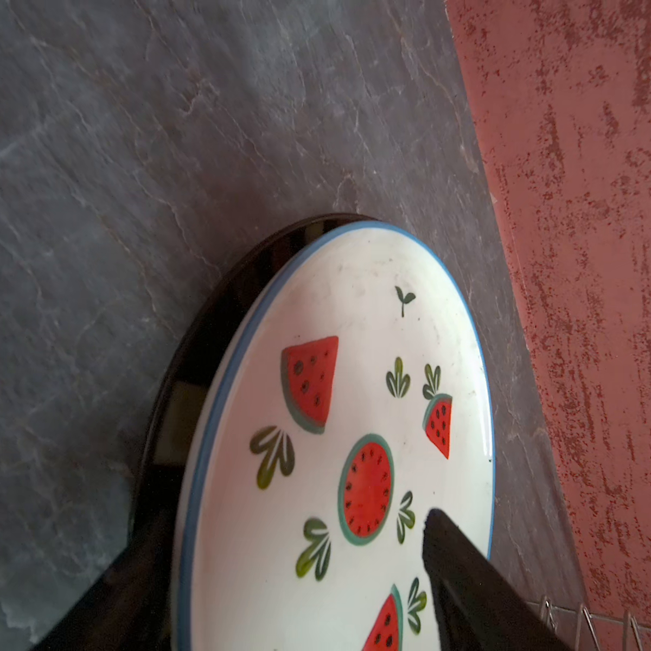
### how far till the fingertips are even with the watermelon-print plate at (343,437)
(A) 5.3cm
(B) 11.0cm
A

### is the gripper right of the watermelon-print plate
(A) No
(B) Yes
A

